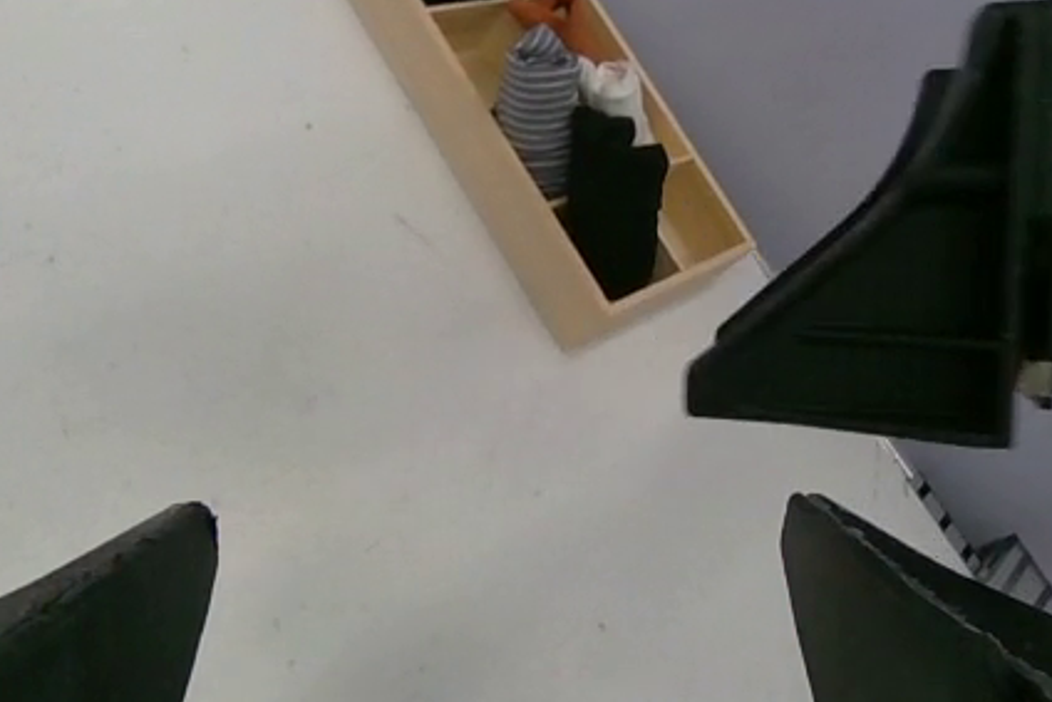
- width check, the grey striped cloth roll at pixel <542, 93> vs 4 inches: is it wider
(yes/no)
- no
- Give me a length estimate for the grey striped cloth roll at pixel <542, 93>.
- Somewhere around 3.4 inches.
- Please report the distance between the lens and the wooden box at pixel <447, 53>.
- Around 23.8 inches.
